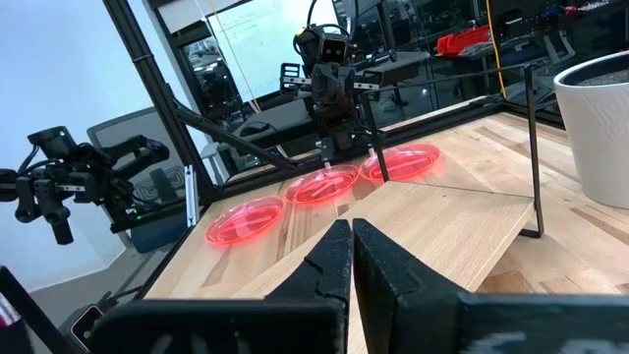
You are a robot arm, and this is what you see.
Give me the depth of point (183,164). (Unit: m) 0.77 m
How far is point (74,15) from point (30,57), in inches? 15 in
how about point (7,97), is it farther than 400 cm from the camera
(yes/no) no
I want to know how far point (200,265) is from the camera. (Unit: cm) 53 cm
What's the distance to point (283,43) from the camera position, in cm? 310 cm
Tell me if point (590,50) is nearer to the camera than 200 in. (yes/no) yes
